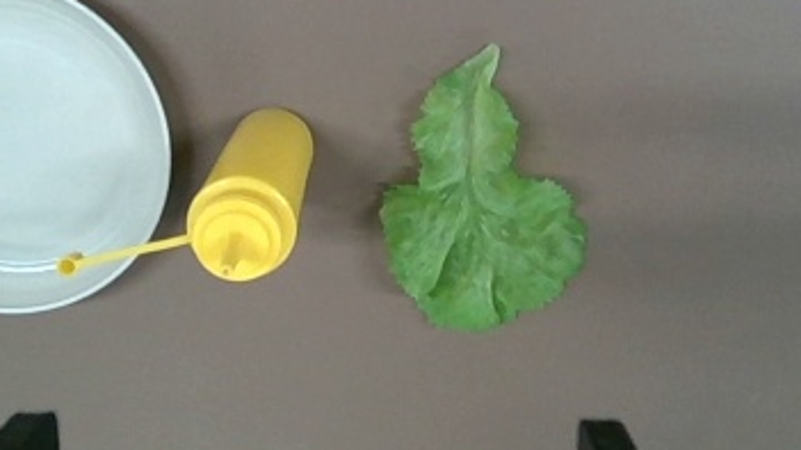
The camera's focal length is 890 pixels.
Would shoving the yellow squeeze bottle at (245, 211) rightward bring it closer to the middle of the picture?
yes
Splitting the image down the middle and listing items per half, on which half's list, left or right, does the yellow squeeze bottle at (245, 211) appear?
left
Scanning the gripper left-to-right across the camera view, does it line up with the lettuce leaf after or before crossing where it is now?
after
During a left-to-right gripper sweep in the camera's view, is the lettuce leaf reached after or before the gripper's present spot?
after
